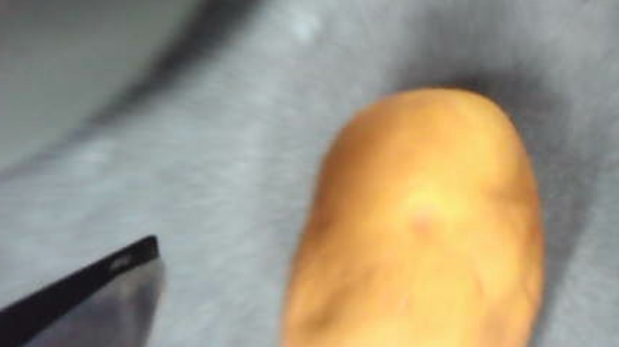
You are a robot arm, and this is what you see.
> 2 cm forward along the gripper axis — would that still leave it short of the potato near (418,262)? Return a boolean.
false
